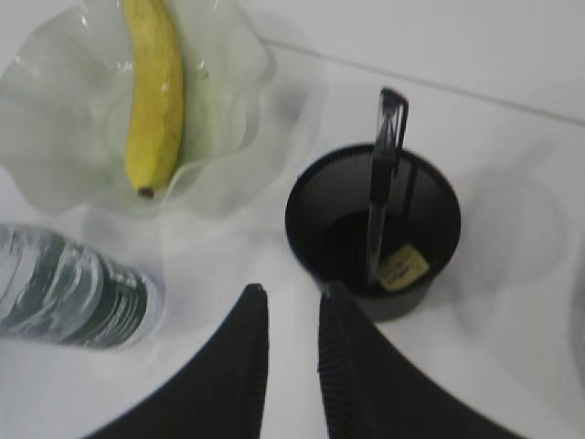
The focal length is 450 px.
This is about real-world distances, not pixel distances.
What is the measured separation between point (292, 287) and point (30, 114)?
0.26 metres

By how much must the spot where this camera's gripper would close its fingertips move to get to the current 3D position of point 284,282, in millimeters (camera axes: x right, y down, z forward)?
(-6, 31, 194)

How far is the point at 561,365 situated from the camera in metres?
0.27

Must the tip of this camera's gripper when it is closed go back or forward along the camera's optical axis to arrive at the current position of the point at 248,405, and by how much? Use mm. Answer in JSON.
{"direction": "back", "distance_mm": 41}

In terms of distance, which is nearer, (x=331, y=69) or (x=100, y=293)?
(x=100, y=293)

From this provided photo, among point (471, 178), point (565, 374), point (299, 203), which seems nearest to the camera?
point (299, 203)

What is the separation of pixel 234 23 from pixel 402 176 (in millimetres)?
196

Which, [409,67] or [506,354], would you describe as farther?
[409,67]

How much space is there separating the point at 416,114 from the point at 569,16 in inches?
5.84

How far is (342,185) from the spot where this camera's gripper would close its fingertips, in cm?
15.2

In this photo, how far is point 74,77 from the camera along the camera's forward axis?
0.40 metres

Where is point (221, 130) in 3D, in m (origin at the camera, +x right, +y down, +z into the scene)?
(-0.061, -0.060, 0.374)

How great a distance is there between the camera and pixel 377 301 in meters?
0.20

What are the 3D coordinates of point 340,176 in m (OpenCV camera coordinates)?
(0.026, -0.015, 0.253)

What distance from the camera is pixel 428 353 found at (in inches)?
11.07

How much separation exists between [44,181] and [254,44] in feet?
0.62

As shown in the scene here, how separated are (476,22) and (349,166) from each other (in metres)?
0.22

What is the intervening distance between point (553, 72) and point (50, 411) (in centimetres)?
43.8

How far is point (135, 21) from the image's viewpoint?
0.37 m

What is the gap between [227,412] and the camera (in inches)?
2.57

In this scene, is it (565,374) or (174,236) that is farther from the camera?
(174,236)

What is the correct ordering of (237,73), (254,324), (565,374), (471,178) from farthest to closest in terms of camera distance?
(237,73) → (471,178) → (565,374) → (254,324)

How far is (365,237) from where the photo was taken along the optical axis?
1.021 feet

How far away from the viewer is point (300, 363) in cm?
29.2

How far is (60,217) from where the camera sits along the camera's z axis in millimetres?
370

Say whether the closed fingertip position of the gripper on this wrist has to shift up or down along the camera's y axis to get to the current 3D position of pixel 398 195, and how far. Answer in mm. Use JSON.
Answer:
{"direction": "up", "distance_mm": 30}

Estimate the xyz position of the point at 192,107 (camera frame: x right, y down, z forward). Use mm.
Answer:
(-89, -82, 390)
